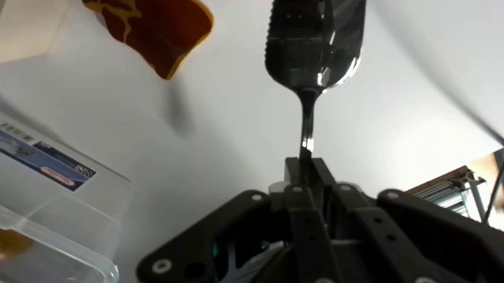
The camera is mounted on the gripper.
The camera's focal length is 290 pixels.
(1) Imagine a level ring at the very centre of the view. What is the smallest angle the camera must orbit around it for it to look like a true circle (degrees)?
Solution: 24 degrees
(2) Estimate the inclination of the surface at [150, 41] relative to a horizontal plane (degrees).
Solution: 1 degree
